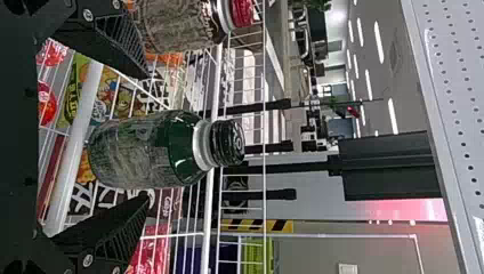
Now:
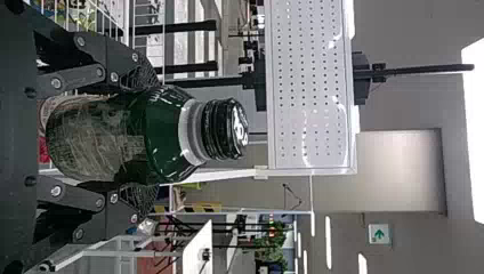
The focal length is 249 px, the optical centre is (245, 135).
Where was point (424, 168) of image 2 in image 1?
out of view
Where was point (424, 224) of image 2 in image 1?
out of view
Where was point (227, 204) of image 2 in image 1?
out of view
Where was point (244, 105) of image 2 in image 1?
[321, 186]
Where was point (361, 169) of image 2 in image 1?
out of view
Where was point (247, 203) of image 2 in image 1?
out of view
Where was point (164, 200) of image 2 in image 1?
out of view
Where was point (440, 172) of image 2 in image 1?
out of view
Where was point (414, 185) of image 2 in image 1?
out of view
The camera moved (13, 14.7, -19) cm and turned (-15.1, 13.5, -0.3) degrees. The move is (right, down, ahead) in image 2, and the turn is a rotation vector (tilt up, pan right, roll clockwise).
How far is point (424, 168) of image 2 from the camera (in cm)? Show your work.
Match in image 1: out of view, so can't triangulate
Depth by eye ~ 203.8 cm
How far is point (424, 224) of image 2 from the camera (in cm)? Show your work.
Match in image 1: out of view, so can't triangulate
Depth by eye ~ 227.2 cm
